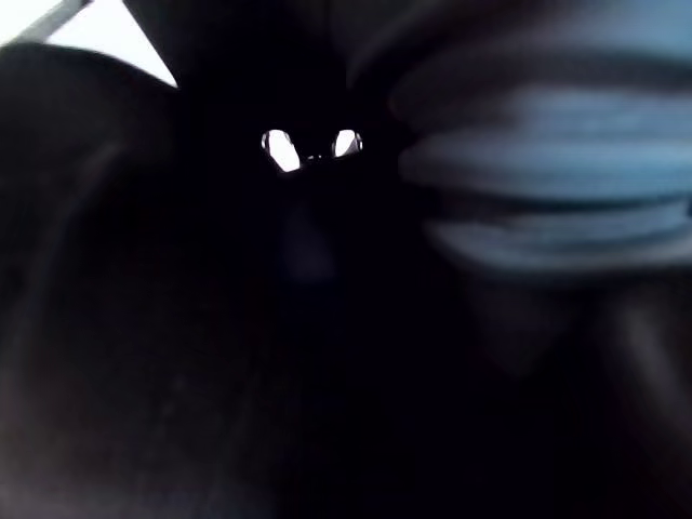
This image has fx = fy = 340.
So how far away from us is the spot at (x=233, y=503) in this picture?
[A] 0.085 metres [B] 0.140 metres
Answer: [A] 0.085 metres
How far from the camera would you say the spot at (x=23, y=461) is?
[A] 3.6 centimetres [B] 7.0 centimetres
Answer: [B] 7.0 centimetres
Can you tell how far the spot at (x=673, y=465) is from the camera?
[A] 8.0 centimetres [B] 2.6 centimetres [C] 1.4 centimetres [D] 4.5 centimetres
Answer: [A] 8.0 centimetres
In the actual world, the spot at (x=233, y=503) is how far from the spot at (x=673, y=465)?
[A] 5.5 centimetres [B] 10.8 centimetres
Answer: [B] 10.8 centimetres
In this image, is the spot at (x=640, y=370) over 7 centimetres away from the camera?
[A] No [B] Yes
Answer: [B] Yes
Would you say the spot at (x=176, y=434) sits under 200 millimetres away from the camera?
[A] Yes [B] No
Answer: [A] Yes
